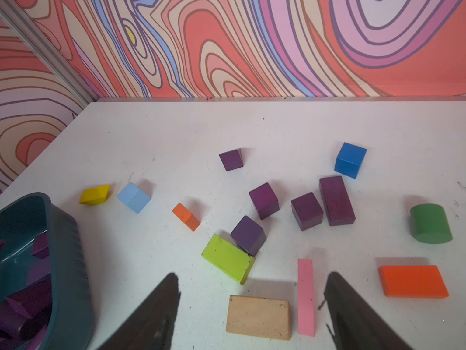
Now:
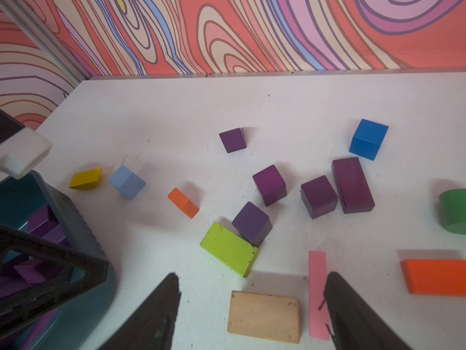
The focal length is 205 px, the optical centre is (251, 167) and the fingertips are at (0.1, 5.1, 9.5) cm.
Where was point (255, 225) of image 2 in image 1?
[251, 236]
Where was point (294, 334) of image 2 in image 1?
[284, 332]
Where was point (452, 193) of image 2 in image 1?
[420, 207]
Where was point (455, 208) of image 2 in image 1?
[422, 220]
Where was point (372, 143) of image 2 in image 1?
[352, 164]
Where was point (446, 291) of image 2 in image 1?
[414, 293]
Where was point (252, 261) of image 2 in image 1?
[248, 269]
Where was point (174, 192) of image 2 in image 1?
[178, 207]
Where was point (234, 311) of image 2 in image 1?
[232, 313]
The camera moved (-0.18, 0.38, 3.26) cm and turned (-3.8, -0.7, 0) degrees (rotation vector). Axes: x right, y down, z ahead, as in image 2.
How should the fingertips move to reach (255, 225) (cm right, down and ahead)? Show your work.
Same point in image 1: (251, 236)
Lens distortion: small
Corrected for the turn = (251, 236) rotated by (3.8, 0.7, 0) degrees = (253, 221)
Disparity in y = 221 − 225 = -4 px, too small to triangulate
Depth ≈ 21.6 cm
Right of the camera ≈ 0.5 cm
Down from the camera ≈ 5.6 cm
Offset = (right, down, depth) − fingertips = (0.5, 5.6, 21.6) − (0.1, 5.1, 9.5) = (0.4, 0.5, 12.1) cm
Between the fingers? no
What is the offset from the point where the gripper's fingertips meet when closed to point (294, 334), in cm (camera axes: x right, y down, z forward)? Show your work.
Same point in image 1: (284, 332)
Lens distortion: small
Corrected for the turn = (284, 332) rotated by (3.8, 0.7, 0) degrees = (285, 311)
Disparity in y = 311 − 334 = -23 px
Pixels from centre = 311 − 167 = 144 px
Depth = (focal length × move down − pixels from centre × move ahead) ÷ disparity = (205 × 0.38 − 144 × 3.26) ÷ (-23) = (77.9 − 469.44) ÷ (-23) = -391.54 ÷ (-23) = 17.0 cm
Right of the camera ≈ 3.6 cm
Down from the camera ≈ 12.9 cm
Offset = (right, down, depth) − fingertips = (3.6, 12.9, 17.0) − (0.1, 5.1, 9.5) = (3.5, 7.8, 7.5) cm
Between the fingers? no
